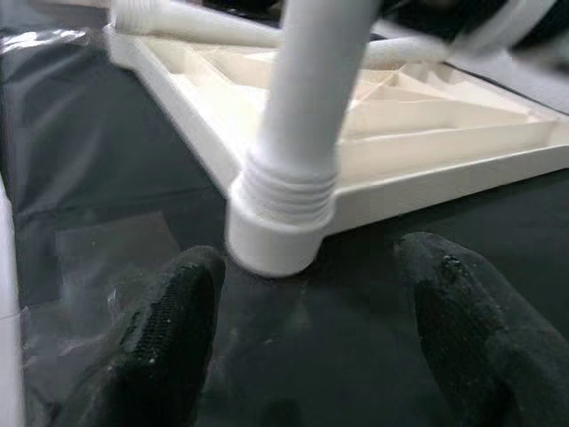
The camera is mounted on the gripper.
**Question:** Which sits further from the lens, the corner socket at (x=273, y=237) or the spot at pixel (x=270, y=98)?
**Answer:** The corner socket at (x=273, y=237), it's more distant.

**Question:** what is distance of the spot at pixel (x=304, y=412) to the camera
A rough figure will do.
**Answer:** 15 centimetres from the camera.

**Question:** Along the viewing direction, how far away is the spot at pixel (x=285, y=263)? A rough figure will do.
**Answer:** 18 centimetres, roughly.

